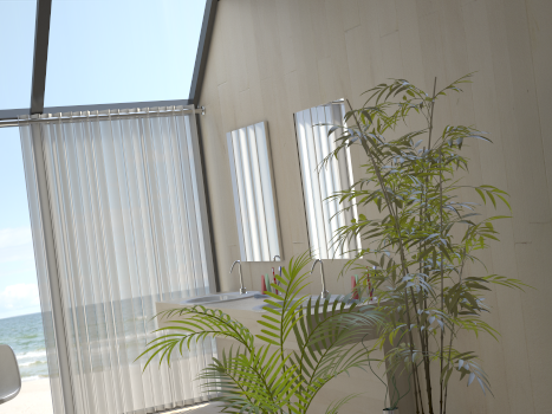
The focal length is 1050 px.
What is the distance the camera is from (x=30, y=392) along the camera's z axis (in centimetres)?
1701

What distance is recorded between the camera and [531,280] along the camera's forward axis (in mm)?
4236

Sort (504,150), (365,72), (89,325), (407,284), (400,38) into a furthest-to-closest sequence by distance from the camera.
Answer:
(89,325) > (365,72) > (400,38) > (504,150) > (407,284)

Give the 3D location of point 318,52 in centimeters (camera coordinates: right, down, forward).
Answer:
(24, -85, 579)

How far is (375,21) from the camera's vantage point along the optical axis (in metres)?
5.18

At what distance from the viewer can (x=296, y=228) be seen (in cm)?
631

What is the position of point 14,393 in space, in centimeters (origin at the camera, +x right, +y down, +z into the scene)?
(-155, 111, 652)

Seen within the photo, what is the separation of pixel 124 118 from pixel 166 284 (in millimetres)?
1169

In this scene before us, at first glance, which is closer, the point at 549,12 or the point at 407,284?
the point at 407,284

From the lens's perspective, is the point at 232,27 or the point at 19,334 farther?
the point at 19,334

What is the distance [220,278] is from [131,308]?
2.27 ft

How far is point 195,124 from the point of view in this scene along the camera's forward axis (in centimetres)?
748

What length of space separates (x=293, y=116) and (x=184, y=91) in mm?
11520

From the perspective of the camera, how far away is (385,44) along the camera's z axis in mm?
5113

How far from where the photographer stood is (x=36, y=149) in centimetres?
710

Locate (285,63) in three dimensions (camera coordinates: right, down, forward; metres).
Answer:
(0.06, -0.85, 6.20)

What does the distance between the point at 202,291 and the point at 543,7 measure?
4.04 meters

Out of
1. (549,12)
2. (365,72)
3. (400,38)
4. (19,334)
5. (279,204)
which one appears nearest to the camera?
(549,12)

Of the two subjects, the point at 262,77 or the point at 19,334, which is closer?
the point at 262,77

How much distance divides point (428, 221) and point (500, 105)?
2.28 ft

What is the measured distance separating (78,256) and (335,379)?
225 cm

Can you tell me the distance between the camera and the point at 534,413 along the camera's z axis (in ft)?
14.1

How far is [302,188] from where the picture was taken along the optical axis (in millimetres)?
6177
